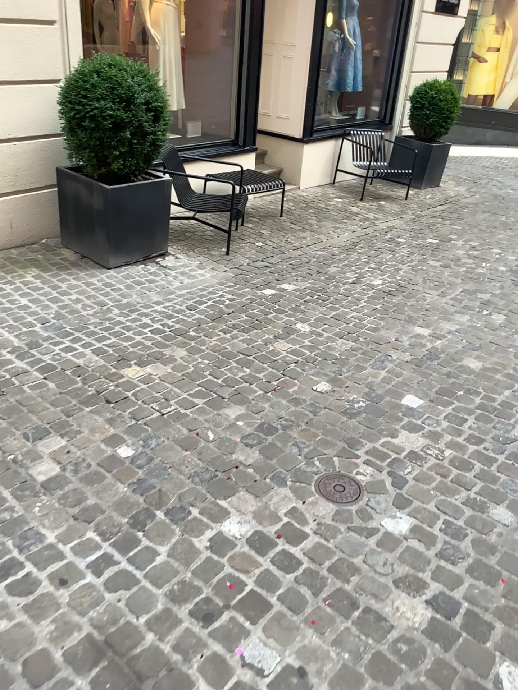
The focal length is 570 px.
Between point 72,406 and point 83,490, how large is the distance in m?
0.59

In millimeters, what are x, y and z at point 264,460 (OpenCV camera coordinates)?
(26, 501, 2328)

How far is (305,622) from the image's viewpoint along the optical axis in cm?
165

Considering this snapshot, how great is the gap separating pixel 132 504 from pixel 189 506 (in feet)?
0.67

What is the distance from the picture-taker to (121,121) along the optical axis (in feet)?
12.8

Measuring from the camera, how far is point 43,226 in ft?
14.7

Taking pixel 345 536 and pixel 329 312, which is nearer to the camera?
pixel 345 536

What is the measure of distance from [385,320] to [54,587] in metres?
2.60

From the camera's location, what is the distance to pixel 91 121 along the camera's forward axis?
3854mm

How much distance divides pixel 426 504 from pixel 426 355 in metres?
1.30

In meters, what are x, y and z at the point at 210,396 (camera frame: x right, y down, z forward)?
(-0.23, 0.28, 2.76)

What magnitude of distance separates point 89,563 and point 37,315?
6.79 ft

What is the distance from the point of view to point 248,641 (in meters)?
1.59

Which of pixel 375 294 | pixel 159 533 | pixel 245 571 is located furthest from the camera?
pixel 375 294

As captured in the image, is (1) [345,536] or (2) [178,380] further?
(2) [178,380]

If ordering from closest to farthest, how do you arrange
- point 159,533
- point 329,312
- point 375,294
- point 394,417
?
point 159,533, point 394,417, point 329,312, point 375,294

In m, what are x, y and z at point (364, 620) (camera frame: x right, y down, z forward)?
(0.31, 0.82, 1.66)

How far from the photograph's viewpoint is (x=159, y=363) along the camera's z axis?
3031mm

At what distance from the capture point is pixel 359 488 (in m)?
2.19

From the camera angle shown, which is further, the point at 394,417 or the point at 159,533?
the point at 394,417

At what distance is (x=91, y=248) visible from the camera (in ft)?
13.9

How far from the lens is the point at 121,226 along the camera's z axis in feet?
13.9

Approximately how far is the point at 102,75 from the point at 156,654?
3.55 metres
